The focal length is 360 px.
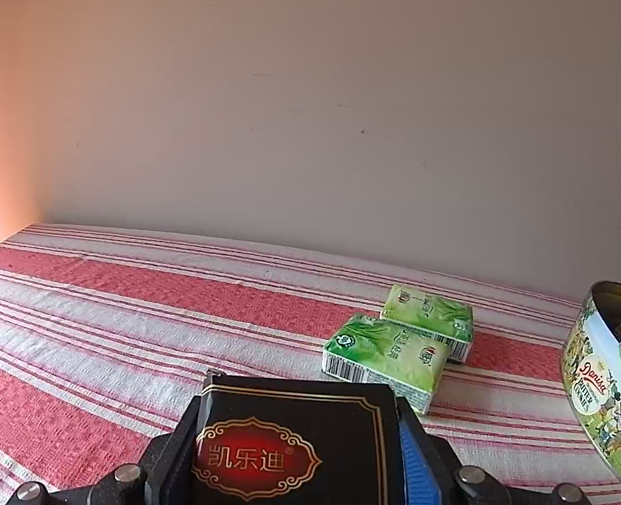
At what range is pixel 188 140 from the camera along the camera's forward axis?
1.240 ft

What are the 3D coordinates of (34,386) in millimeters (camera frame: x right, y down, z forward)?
(-181, 79, 168)

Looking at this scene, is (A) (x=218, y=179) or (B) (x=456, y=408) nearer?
(B) (x=456, y=408)

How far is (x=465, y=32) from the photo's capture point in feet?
0.944

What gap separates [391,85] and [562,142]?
0.200 m

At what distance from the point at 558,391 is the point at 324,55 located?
1.211 ft

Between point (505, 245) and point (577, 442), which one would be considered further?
point (505, 245)

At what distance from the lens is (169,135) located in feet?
1.239

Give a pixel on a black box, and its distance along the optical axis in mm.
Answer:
(294, 463), 82 mm

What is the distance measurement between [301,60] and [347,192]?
0.150 m

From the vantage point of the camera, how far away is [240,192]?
15.57 inches

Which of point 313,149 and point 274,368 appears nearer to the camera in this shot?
point 274,368

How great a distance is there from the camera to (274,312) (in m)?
0.277

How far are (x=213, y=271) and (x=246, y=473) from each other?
26.6cm

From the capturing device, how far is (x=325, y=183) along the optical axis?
0.378m

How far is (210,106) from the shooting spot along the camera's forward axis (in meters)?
0.359

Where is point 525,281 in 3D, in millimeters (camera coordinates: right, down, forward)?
(266, 26, 382)

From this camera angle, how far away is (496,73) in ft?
0.981
